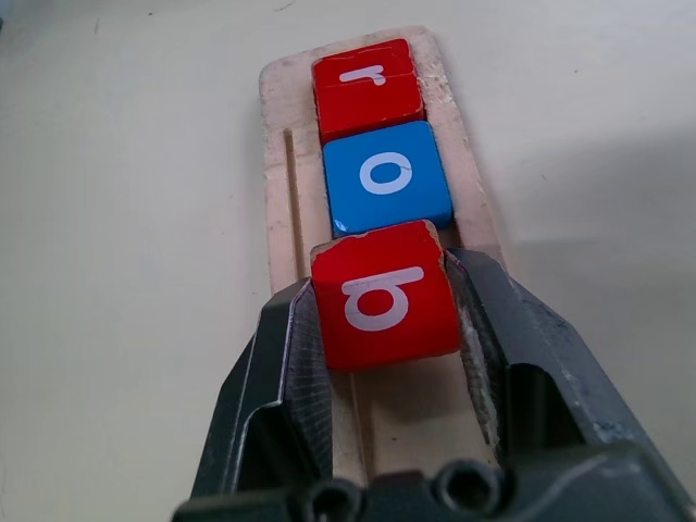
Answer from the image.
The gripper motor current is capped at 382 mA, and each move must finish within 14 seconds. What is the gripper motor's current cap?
382 mA
Checking: how far is pixel (235, 423) from my camera right now in m? Reply in plain English.
Pixel (235, 423) lies at roughly 0.061 m from the camera.
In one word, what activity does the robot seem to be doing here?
Spelling
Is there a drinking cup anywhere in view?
No, there is no drinking cup in view.
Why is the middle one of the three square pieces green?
The middle piece is actually blue, not green.
Measure the straight-line distance from the long pale wooden tray at (286, 162) to pixel (348, 91). Give it in m. Reply in plain English.
The 3D distance between the long pale wooden tray at (286, 162) and pixel (348, 91) comes to 0.027 m.
